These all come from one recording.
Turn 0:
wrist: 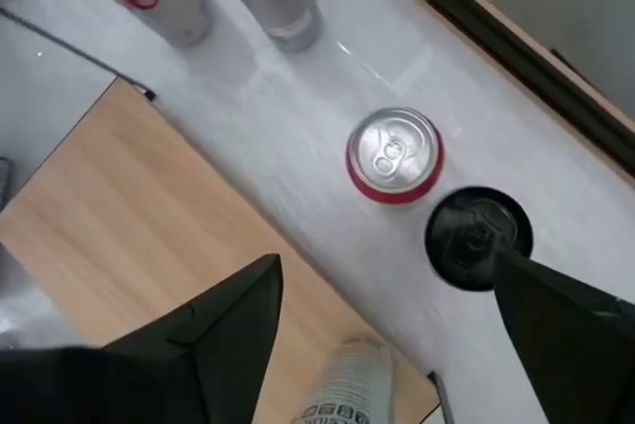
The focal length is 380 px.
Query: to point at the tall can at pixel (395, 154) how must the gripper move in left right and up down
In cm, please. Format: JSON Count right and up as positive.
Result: {"right_cm": 1.5, "up_cm": 0.5}
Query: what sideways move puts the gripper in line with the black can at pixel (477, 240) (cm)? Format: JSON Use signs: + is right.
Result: {"right_cm": 5.2}
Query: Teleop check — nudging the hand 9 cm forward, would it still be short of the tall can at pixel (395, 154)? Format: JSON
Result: {"value": true}
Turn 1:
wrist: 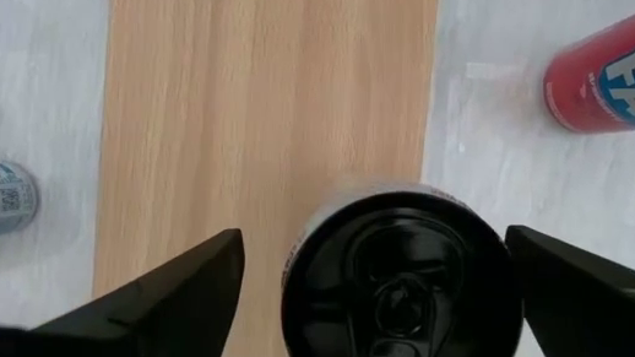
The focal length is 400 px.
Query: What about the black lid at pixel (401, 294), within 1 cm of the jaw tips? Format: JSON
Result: {"value": false}
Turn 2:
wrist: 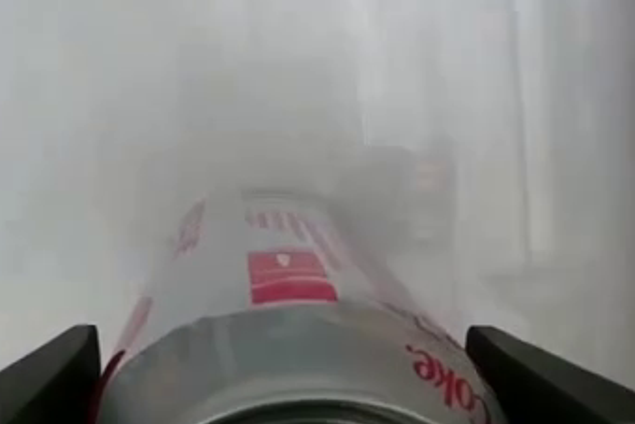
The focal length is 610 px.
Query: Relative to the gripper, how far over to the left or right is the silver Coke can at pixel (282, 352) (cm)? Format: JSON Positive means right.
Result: {"right_cm": -0.4}
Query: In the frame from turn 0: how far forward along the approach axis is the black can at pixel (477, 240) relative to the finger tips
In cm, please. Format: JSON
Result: {"value_cm": 8.2}
